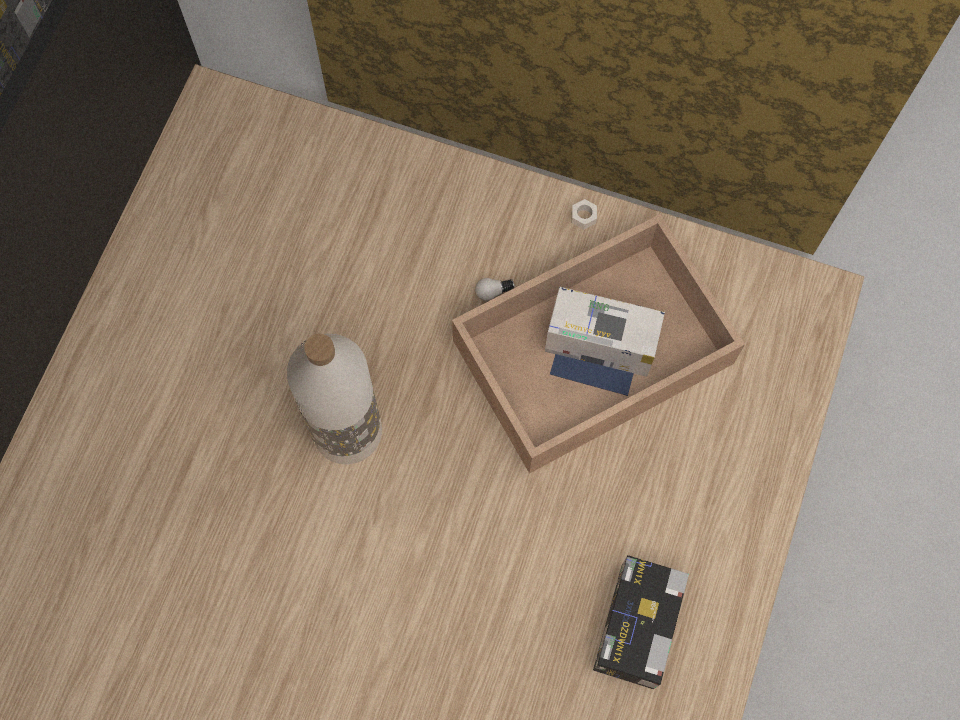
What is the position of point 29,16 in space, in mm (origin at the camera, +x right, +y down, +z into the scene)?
(-809, -617, 2334)

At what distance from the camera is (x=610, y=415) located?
5.119ft

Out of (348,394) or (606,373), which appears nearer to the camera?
(348,394)

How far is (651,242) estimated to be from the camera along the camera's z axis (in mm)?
1699

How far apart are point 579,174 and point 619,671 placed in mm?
1228

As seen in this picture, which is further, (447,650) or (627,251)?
(627,251)

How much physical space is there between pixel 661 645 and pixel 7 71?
158.8 centimetres

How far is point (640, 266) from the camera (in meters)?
1.702

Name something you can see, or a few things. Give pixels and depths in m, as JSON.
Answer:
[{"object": "nut", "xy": [585, 207], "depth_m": 1.723}]

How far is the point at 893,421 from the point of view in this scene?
7.692ft

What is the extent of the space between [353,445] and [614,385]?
13.53 inches

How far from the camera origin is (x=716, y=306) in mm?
1607

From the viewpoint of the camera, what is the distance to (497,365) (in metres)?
1.656

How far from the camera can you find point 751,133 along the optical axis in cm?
214.1

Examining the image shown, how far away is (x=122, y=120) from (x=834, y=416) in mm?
1363

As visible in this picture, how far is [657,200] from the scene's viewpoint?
2.464 m

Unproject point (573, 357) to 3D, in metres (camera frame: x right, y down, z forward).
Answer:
(0.119, -0.003, 1.655)
